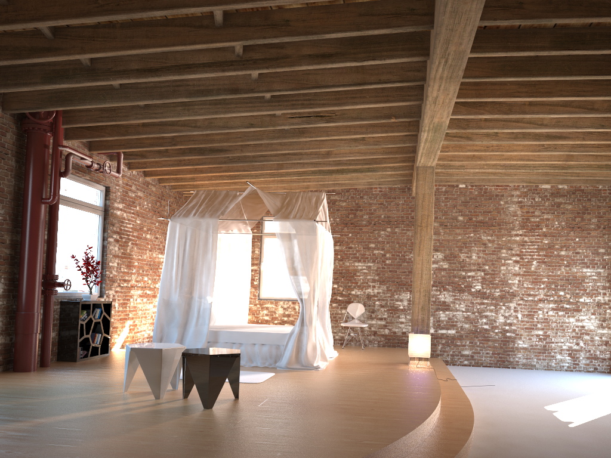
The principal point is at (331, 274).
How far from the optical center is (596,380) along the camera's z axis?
927 cm

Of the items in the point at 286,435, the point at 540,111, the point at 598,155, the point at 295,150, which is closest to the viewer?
the point at 286,435

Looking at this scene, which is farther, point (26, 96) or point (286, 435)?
point (26, 96)

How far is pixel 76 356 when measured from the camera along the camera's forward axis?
732 cm

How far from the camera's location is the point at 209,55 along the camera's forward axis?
17.4 feet

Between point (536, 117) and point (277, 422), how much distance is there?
5.44 metres

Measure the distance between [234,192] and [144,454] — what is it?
5723 millimetres

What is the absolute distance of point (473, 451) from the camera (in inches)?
187

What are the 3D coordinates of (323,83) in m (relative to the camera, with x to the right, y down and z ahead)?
(-0.10, -2.09, 5.74)

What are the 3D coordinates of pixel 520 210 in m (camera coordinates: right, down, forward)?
(3.81, -1.29, 10.62)

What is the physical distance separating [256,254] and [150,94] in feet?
18.1

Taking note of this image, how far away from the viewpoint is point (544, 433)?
17.9 feet

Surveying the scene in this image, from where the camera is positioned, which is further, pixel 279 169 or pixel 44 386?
pixel 279 169

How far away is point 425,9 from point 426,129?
2.06 m

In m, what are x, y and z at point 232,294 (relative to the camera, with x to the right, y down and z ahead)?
(-1.78, 0.37, 9.45)

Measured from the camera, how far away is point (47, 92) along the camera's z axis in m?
6.14

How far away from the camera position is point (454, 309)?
10.7 m

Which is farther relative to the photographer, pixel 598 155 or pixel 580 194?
pixel 580 194

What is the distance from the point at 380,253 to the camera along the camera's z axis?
430 inches

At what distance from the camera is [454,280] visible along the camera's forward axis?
10709 mm

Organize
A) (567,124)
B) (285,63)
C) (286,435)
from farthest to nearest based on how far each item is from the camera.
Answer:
(567,124) > (285,63) > (286,435)

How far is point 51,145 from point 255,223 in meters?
3.38

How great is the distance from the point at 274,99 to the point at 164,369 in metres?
3.44
